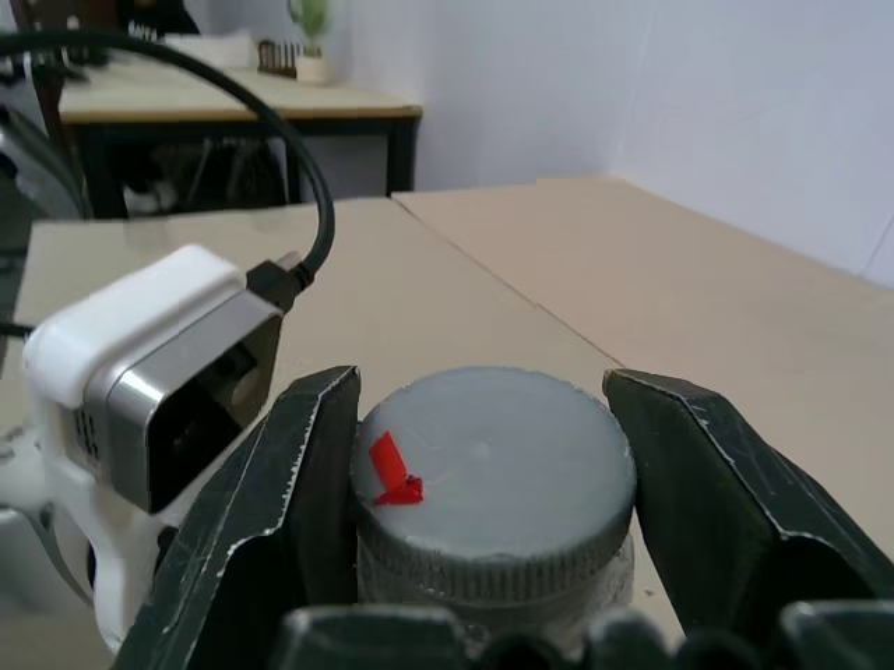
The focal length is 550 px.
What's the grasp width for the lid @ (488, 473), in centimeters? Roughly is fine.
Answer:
4 cm.
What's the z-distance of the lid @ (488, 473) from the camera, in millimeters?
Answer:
81 mm.
